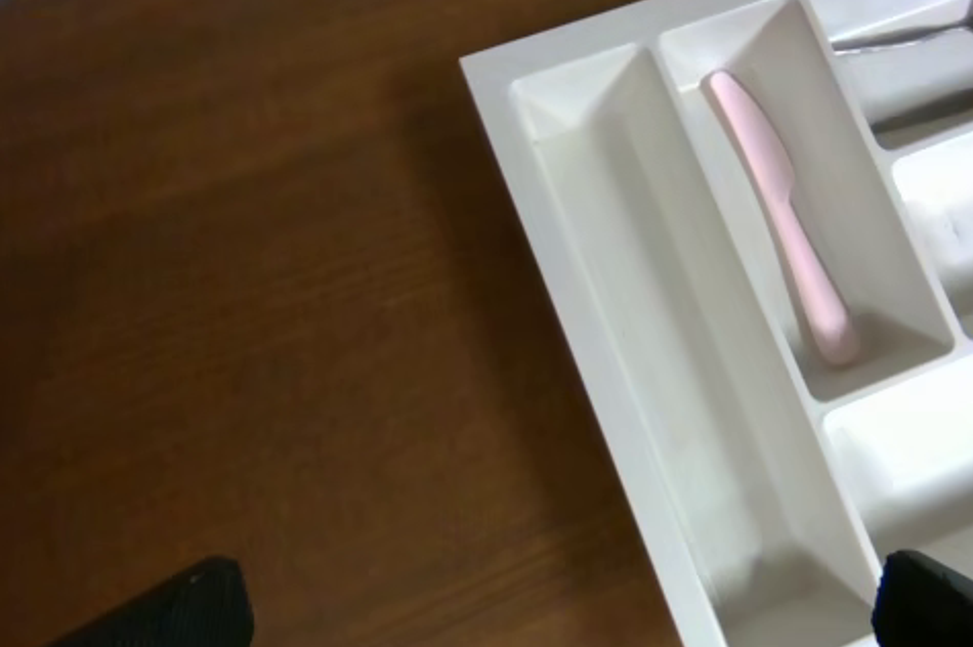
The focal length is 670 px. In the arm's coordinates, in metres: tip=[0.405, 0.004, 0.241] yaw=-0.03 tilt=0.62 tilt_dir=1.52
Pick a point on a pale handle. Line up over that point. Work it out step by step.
Pale handle: at (750, 125)
Where the gripper would land: (555, 501)
Offset right in the picture ≈ 0.105 m
Offset up in the picture ≈ 0.207 m
Picture right, in the arm's axes = (cos(yaw), sin(yaw)) = (cos(-0.03), sin(-0.03)) = (1.000, -0.030)
Picture up, in the arm's axes = (-sin(yaw), cos(yaw)) = (0.030, 1.000)
Move = offset right × picture right + offset up × picture up = 0.105 × (1.000, -0.030) + 0.207 × (0.030, 1.000) = (0.111, 0.204) m
Target = tip + move = (0.405, 0.004) + (0.111, 0.204) = (0.516, 0.208) m
Distance to move = √(0.111² + 0.204²) = 0.232 m
Already lined up (within 0.02 m)? 0.232 ≥ 0.02, so no
